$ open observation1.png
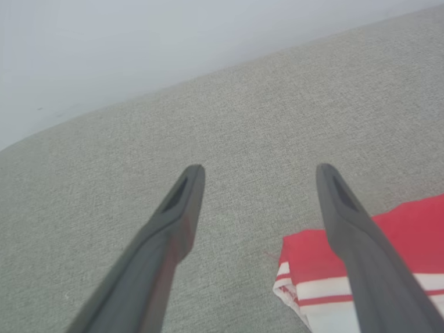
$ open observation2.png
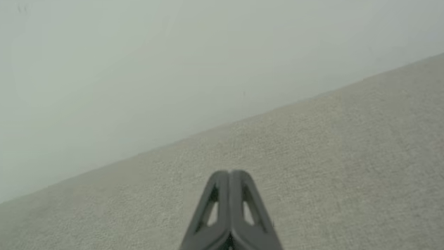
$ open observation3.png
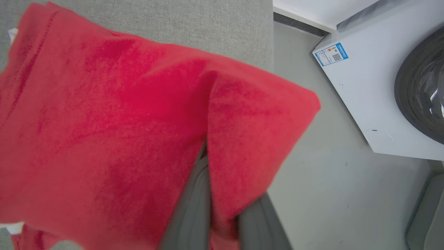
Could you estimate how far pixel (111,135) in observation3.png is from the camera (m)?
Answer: The camera is 0.128 m from pixel (111,135) in observation3.png.
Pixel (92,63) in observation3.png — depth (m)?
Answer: 0.123 m.
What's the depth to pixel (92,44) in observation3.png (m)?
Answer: Pixel (92,44) in observation3.png sits about 0.122 m away.
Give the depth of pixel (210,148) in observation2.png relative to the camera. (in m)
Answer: 0.424 m or so.
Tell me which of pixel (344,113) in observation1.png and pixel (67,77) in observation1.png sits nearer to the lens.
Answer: Pixel (344,113) in observation1.png, it seems.
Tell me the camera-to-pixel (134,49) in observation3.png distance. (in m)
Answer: Depth: 0.127 m.
